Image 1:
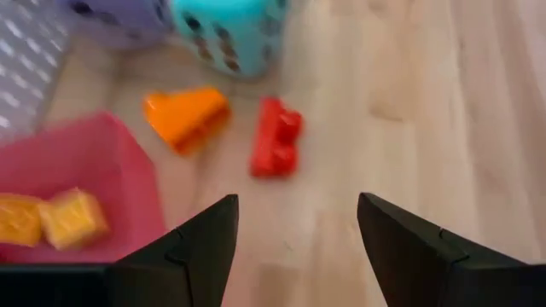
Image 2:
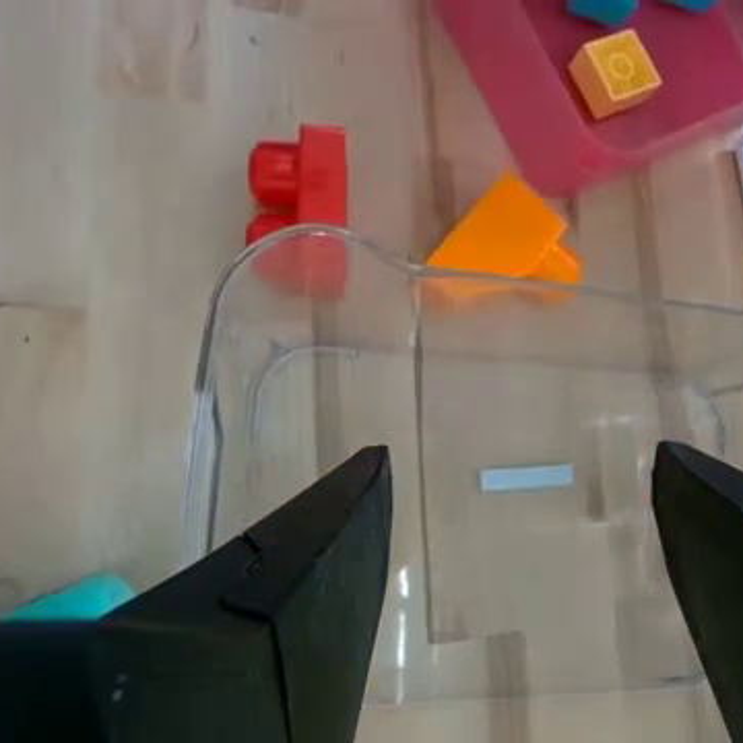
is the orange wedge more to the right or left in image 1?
left
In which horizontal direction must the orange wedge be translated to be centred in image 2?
left
